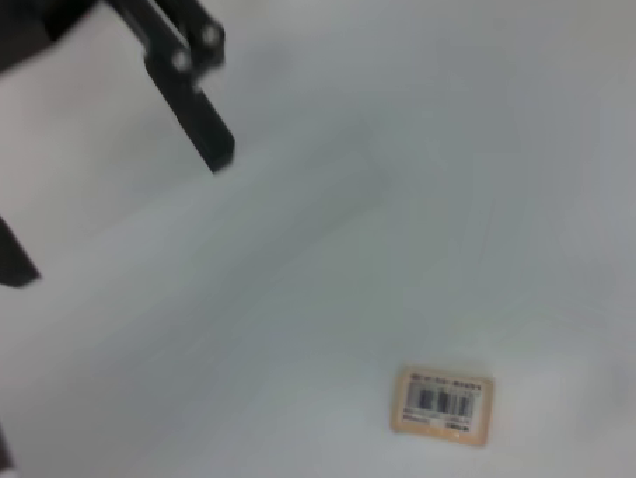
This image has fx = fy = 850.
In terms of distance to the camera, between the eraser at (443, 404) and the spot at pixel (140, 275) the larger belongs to the spot at pixel (140, 275).
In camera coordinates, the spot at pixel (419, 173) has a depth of 31.6 cm.
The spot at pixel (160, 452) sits 31.7 cm from the camera.
